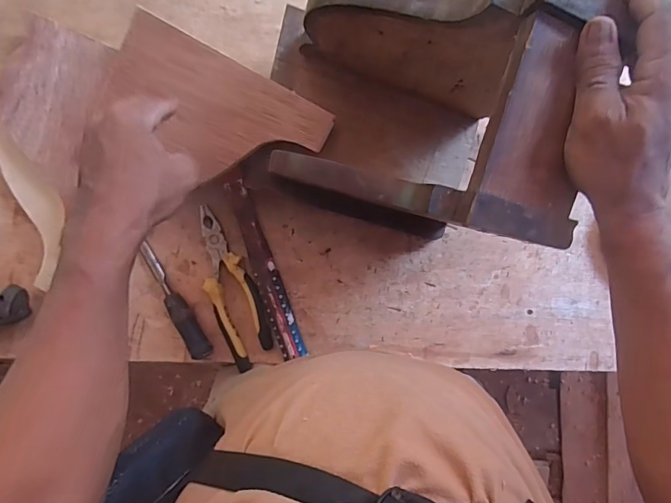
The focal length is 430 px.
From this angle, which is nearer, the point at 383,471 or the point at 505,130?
the point at 383,471

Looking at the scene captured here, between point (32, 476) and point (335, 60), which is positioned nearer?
point (32, 476)

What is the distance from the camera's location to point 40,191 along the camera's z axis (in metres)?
0.56

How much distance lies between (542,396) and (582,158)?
3.963ft

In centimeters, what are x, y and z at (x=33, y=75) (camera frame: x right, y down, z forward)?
(-34.0, -19.9, 55.2)

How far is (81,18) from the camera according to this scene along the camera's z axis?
0.59 meters

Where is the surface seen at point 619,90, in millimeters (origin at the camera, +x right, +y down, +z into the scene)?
(179, -101, 255)

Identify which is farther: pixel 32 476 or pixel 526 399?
pixel 526 399

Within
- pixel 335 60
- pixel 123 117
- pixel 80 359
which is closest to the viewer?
pixel 80 359

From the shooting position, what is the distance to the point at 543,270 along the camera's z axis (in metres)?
0.56

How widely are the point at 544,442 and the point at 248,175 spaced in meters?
1.25

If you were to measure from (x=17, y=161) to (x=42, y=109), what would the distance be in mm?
70

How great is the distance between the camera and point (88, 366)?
1.064 ft

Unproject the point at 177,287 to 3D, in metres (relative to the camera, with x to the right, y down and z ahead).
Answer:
(-0.203, 0.050, 0.585)

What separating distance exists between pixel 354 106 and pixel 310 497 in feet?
1.37

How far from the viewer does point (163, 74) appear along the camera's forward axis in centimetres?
51.5

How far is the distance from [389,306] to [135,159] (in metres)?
0.35

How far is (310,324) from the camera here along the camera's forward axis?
576 millimetres

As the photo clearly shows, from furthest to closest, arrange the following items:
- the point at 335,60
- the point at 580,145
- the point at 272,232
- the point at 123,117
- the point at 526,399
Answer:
the point at 526,399
the point at 272,232
the point at 335,60
the point at 123,117
the point at 580,145

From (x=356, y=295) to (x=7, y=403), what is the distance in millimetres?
368

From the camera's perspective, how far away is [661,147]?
242 millimetres

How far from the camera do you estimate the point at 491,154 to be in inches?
10.96

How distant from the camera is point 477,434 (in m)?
0.27
